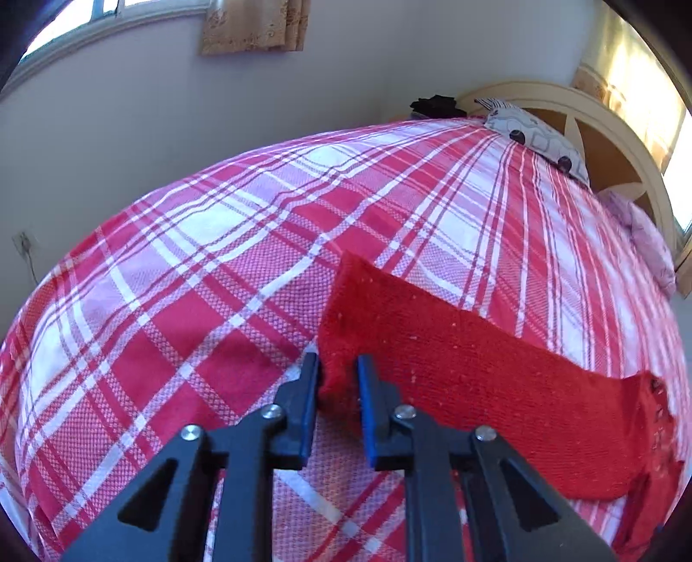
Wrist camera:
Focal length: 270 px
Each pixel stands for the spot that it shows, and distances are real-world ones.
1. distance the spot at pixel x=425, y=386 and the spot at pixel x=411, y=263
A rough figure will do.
3 inches
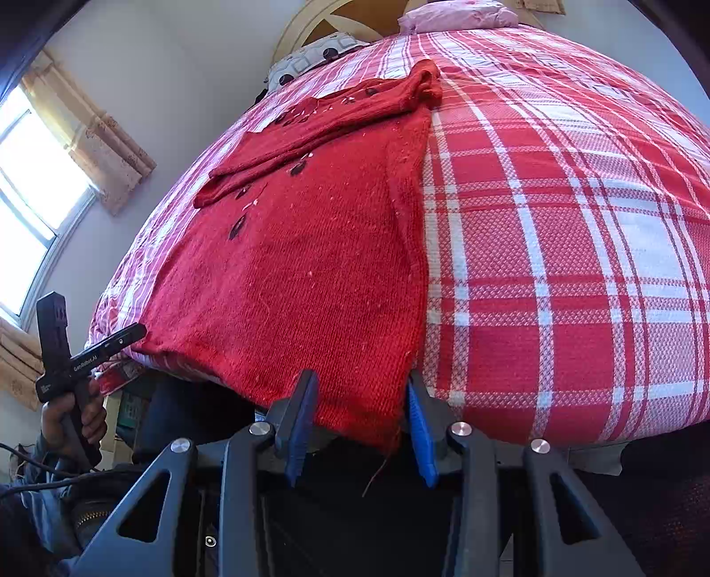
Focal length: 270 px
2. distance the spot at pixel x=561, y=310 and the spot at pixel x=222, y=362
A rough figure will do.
8 inches
